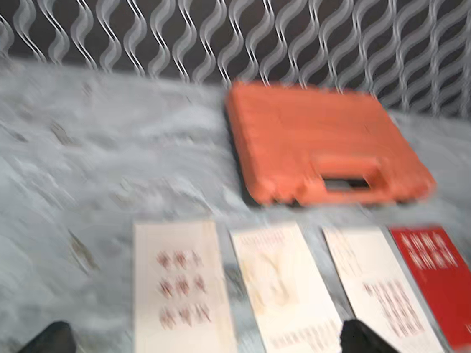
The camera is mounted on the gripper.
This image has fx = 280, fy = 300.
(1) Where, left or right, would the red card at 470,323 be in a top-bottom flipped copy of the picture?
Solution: Right.
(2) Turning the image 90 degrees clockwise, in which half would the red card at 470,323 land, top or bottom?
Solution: Bottom.
